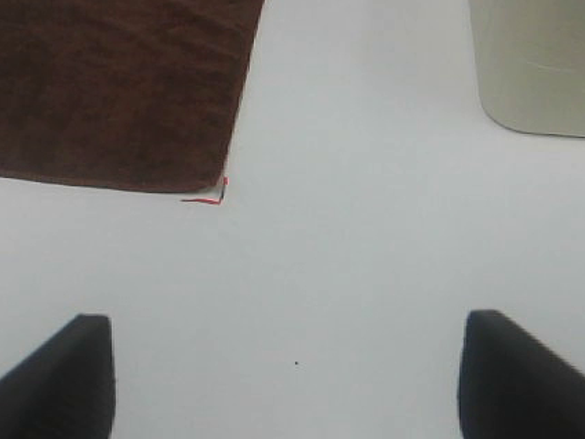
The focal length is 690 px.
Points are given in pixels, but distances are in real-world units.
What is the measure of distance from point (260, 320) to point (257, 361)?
0.02m

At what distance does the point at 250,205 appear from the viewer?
438 millimetres

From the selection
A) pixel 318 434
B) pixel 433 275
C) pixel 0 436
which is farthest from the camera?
pixel 433 275

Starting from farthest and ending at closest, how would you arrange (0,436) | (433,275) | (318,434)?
(433,275), (318,434), (0,436)

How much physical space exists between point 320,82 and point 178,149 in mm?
121

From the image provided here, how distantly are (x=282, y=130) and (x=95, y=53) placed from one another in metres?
0.16

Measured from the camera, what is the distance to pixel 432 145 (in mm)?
473

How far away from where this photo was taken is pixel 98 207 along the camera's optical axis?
1.421 feet

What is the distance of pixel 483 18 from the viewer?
48.8cm

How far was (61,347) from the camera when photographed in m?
0.10

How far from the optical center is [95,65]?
0.50 metres

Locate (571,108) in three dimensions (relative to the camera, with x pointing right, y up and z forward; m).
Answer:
(0.180, 0.072, 0.448)

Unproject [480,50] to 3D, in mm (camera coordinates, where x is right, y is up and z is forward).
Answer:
(138, 124, 505)

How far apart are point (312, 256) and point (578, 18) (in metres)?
0.20

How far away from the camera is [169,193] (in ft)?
1.45

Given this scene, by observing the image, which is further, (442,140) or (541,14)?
(442,140)

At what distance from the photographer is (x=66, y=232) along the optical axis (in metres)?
0.42

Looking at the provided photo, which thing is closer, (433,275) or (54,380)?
(54,380)

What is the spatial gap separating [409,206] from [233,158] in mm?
120

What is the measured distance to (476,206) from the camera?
442mm

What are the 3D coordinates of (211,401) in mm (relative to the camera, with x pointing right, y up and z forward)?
(-42, -93, 362)

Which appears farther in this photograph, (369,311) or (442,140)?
(442,140)

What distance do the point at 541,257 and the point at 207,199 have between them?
20.8 centimetres
